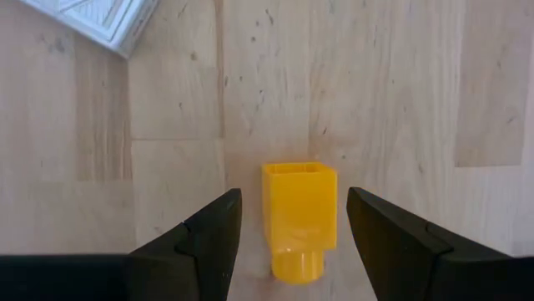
Input: How far does the yellow block sit to either side of the jaws?
Output: right 0.3 cm
Input: For alignment with the yellow block, how much vertical motion in the tool frame does the gripper need?
Output: down 1.4 cm
Input: how far is the yellow block in front of gripper along the direction its pointing
Output: 0.6 cm
